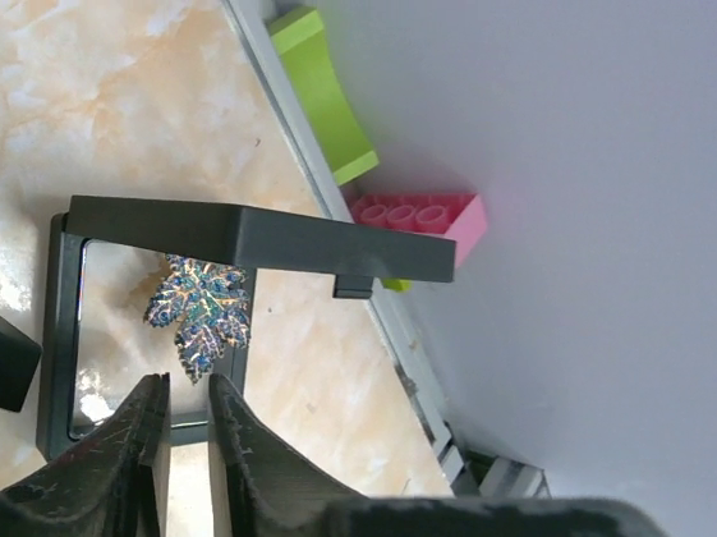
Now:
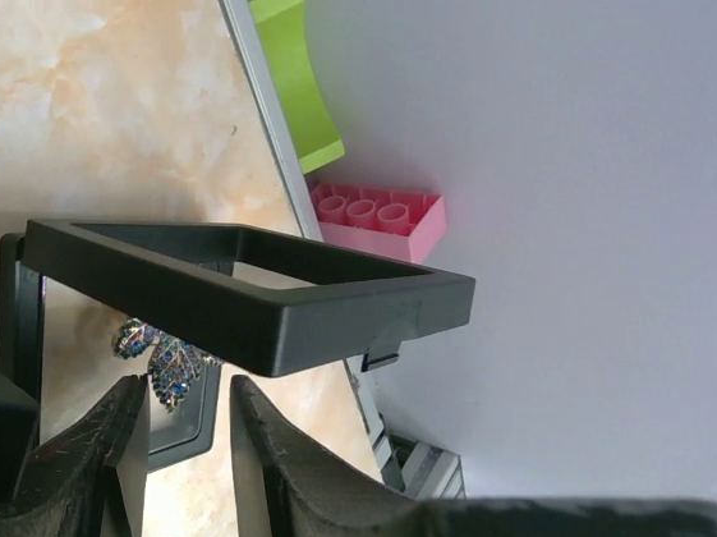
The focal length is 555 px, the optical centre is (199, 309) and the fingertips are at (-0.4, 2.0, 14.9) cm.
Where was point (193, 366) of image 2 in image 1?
[217, 344]
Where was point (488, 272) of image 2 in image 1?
[535, 270]
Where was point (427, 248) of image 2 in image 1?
[469, 246]
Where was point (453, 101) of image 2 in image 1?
[474, 104]
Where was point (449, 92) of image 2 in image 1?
[469, 96]
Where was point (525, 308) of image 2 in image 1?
[579, 303]
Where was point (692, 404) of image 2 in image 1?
out of view
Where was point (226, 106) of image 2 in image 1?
[249, 122]
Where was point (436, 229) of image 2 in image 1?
[476, 227]
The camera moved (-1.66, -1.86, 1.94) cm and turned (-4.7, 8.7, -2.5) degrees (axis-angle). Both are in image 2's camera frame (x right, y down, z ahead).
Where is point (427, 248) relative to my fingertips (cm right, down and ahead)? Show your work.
In image 1: (469, 246)
Lens distortion: small
Without the rotation = (469, 246) rotated by (4.7, -8.7, 2.5) degrees = (377, 214)
Disparity in x = 377 - 427 = -50 px
Pixels from centre = 377 - 199 = 178 px
Depth = (focal length × move right - pixels from centre × move ahead) / disparity = (555 × (-1.66) - 178 × 1.94) / (-50) = (-921.3 - 345.32) / (-50) = -1266.62 / (-50) = 25.3 cm
Right of the camera = (x - centre x) × depth / focal length = (427 - 199) × 25.3 / 555 = 10.4 cm
Down from the camera = (y - centre y) × depth / focal length = (248 - 309) × 25.3 / 555 = -2.8 cm
From the fingertips = (right, down, depth) - fingertips = (10.4, -2.8, 25.3) - (-0.4, 2.0, 14.9) = (10.8, -4.8, 10.4) cm
Between the fingers? no
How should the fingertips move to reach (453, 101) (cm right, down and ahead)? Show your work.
In image 1: (474, 104)
Lens distortion: small
Without the rotation = (474, 104) rotated by (4.7, -8.7, 2.5) degrees = (392, 75)
Disparity in x = 392 - 453 = -61 px
Pixels from centre = 392 - 199 = 193 px
Depth = (focal length × move right - pixels from centre × move ahead) / disparity = (555 × (-1.66) - 193 × 1.94) / (-61) = (-921.3 - 374.42) / (-61) = -1295.72 / (-61) = 21.2 cm
Right of the camera = (x - centre x) × depth / focal length = (453 - 199) × 21.2 / 555 = 9.7 cm
Down from the camera = (y - centre y) × depth / focal length = (101 - 309) × 21.2 / 555 = -7.9 cm
From the fingertips = (right, down, depth) - fingertips = (9.7, -7.9, 21.2) - (-0.4, 2.0, 14.9) = (10.1, -9.9, 6.3) cm
Between the fingers? no
